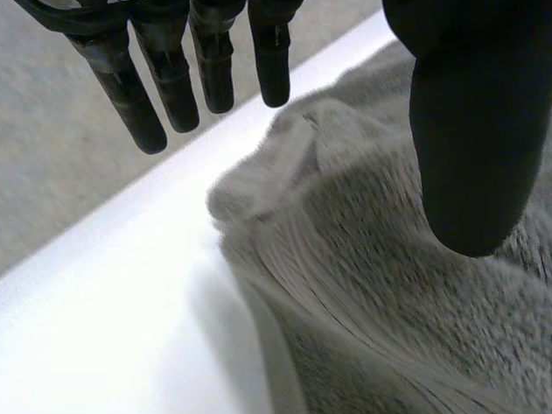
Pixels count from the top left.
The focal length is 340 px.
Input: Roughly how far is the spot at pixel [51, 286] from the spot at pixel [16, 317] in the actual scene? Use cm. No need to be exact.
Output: 5 centimetres
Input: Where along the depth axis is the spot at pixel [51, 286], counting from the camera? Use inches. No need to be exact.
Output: 16 inches
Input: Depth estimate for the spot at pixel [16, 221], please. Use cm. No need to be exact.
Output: 54 centimetres
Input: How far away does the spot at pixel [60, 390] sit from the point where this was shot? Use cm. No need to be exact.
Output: 24 centimetres
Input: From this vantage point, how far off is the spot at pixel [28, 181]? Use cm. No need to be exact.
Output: 53 centimetres
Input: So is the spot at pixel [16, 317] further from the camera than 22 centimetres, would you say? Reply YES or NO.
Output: YES
